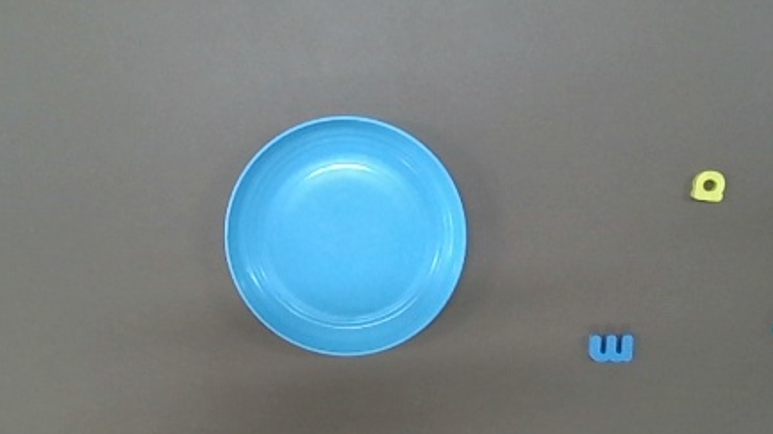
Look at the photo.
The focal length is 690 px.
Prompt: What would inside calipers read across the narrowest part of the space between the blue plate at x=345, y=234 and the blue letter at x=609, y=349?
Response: about 13.1 centimetres

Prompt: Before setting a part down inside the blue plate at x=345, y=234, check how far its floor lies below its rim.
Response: about 2.0 centimetres

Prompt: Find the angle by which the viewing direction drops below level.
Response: about 84°

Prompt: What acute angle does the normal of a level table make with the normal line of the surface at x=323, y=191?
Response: about 1°

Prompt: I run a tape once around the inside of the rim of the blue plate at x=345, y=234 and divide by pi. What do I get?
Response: about 18.5 centimetres

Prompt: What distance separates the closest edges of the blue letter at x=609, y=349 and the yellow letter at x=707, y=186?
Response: about 12.6 centimetres

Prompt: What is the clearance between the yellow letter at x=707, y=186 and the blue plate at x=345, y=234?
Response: about 19.3 centimetres

